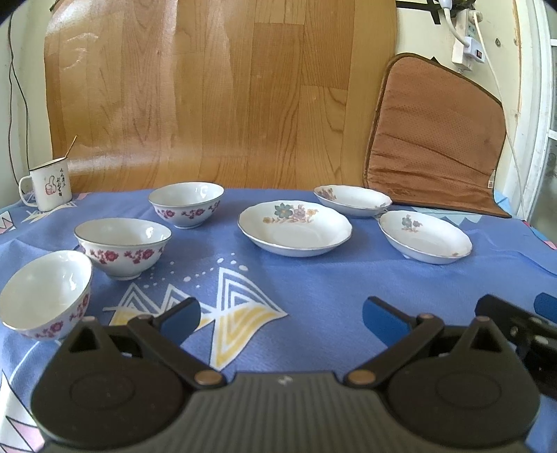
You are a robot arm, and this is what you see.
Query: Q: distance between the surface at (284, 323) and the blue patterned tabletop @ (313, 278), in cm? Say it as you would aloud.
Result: six centimetres
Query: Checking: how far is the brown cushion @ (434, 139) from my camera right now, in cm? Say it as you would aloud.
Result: forty-four centimetres
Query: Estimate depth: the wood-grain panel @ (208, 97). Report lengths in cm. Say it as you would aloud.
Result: forty-one centimetres
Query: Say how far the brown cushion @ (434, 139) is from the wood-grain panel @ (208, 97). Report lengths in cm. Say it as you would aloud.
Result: forty-five centimetres
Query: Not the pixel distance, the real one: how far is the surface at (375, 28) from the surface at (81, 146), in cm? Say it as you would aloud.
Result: sixty-six centimetres
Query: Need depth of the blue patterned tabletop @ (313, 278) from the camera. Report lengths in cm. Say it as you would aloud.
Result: twenty-two centimetres
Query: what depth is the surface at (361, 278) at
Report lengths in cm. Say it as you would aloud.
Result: twenty-two centimetres
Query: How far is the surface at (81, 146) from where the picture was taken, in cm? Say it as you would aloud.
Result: forty-two centimetres
